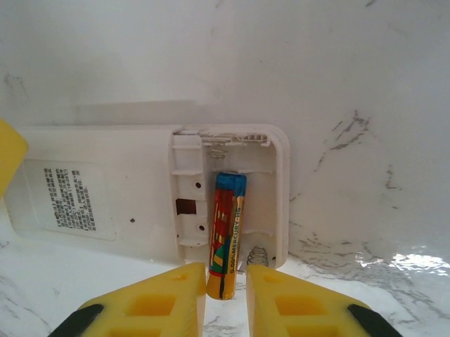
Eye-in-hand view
### Splitting the photo down the middle, which half would be safe to throw away if the remote control at pixel column 126, row 175 is needed, left or right? Answer in JSON.
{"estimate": "right"}

### In the camera view, does sliding the held battery at pixel column 226, row 224 toward the remote control at pixel column 126, row 175 mean moving it right or left? Answer in JSON.
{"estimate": "left"}

